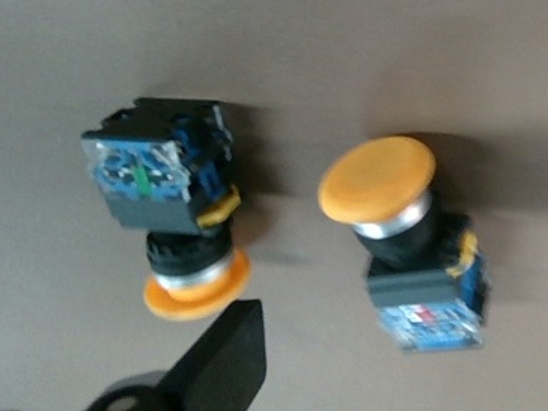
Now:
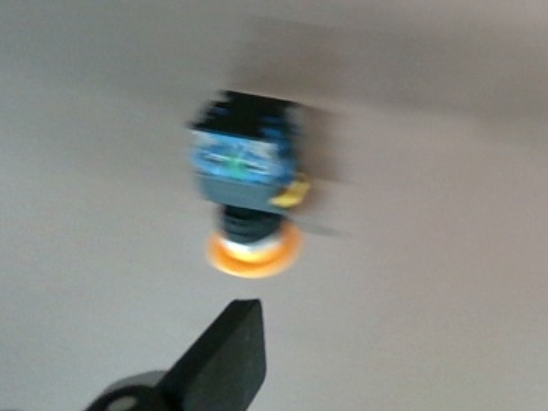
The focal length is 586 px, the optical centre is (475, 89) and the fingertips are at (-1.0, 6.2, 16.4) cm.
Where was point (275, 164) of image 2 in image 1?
[185, 171]
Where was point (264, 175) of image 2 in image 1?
[175, 186]
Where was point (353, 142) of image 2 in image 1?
[288, 141]
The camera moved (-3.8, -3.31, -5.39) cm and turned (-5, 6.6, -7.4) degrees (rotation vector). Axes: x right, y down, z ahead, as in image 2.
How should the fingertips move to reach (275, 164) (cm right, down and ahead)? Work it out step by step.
In image 1: (185, 171)
Lens distortion: small
Corrected for the turn = (185, 171) rotated by (5, -6.6, 7.4) degrees = (92, 78)
Disparity in x = 92 - 275 = -183 px
Pixels from centre = 92 - 475 = -383 px
Depth = (focal length × move right - pixels from centre × move ahead) / disparity = (586 × (-3.8) - (-383) × (-5.39)) / (-183) = (-2226.8 - 2064.37) / (-183) = -4291.17 / (-183) = 23.4 cm
Right of the camera = (x - centre x) × depth / focal length = (275 - 475) × 23.4 / 586 = -8.0 cm
Down from the camera = (y - centre y) × depth / focal length = (164 - 89) × 23.4 / 586 = 3.0 cm
Offset = (right, down, depth) - fingertips = (-8.0, 3.0, 23.4) - (-1.0, 6.2, 16.4) = (-7.0, -3.2, 7.0) cm
If I closed now, would that point be between the fingertips? no
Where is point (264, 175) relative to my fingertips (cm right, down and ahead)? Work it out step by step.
In image 1: (175, 186)
Lens distortion: small
Corrected for the turn = (175, 186) rotated by (5, -6.6, 7.4) degrees = (80, 93)
Disparity in x = 80 - 264 = -184 px
Pixels from centre = 80 - 475 = -395 px
Depth = (focal length × move right - pixels from centre × move ahead) / disparity = (586 × (-3.8) - (-395) × (-5.39)) / (-184) = (-2226.8 - 2129.05) / (-184) = -4355.85 / (-184) = 23.7 cm
Right of the camera = (x - centre x) × depth / focal length = (264 - 475) × 23.7 / 586 = -8.5 cm
Down from the camera = (y - centre y) × depth / focal length = (175 - 89) × 23.7 / 586 = 3.5 cm
Offset = (right, down, depth) - fingertips = (-8.5, 3.5, 23.7) - (-1.0, 6.2, 16.4) = (-7.5, -2.7, 7.3) cm
If I closed now, would that point be between the fingertips? no
